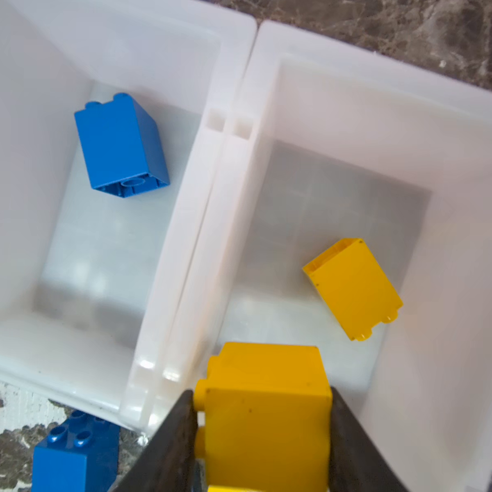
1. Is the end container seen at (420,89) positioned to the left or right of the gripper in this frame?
From what I can see, right.
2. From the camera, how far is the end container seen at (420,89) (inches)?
3.6 inches from the camera.
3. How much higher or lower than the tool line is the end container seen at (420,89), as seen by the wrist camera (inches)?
Moving 3.5 inches up aligns it.
